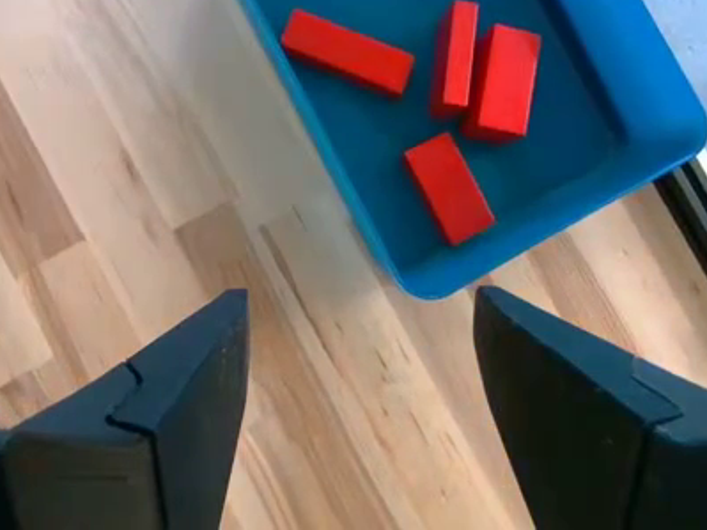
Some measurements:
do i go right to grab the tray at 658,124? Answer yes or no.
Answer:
yes
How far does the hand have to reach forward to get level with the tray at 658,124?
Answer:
~22.8 centimeters
